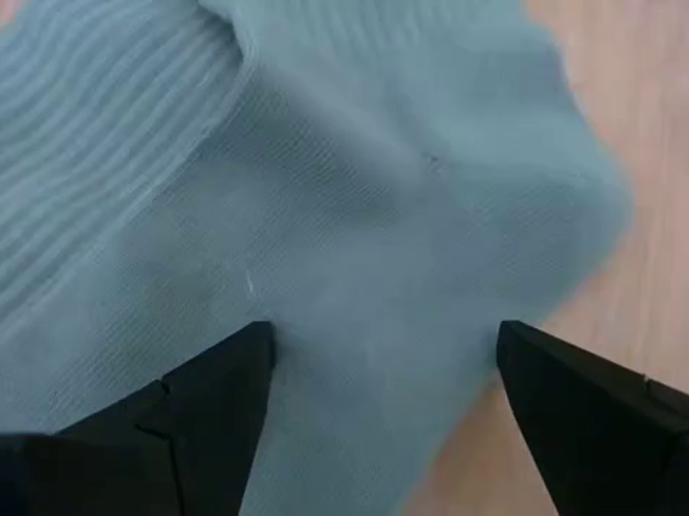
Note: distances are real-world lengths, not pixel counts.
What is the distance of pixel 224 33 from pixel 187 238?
5.4cm

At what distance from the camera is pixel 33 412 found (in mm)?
99

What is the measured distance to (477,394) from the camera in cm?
10.7

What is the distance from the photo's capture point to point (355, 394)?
10.4 centimetres

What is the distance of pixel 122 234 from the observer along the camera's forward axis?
0.105m

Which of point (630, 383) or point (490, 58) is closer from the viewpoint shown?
point (630, 383)

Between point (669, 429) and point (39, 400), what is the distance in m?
0.115

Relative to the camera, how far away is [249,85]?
0.352 feet

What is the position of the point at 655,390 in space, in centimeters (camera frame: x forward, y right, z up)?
(6.8, 4.6, -2.0)

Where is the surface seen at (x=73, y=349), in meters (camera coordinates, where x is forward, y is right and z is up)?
(0.101, -0.060, -0.020)

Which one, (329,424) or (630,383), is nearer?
(630,383)

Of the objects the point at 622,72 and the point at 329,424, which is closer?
the point at 329,424

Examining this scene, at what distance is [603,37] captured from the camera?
0.131 m

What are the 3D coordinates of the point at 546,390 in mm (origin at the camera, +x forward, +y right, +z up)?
(83, 36, -24)

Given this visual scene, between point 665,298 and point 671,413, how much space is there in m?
0.068

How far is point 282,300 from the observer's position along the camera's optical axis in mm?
107

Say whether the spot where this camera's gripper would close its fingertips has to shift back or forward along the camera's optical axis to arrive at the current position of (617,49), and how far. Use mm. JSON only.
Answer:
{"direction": "forward", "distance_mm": 21}

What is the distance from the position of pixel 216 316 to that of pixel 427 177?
0.198ft

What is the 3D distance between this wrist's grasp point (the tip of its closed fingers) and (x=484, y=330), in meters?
0.024

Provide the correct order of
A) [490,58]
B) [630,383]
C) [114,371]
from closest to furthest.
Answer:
[630,383] → [114,371] → [490,58]

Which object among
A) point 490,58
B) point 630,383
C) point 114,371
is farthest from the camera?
point 490,58

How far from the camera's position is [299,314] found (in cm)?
10.7

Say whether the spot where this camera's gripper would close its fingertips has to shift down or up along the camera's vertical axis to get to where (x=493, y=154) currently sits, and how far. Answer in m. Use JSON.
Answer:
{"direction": "up", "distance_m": 0.045}

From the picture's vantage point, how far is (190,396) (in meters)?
0.068

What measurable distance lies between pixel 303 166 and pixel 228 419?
0.060 meters

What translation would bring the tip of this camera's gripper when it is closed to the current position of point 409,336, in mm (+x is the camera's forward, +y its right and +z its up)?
(-2, 6, 1)
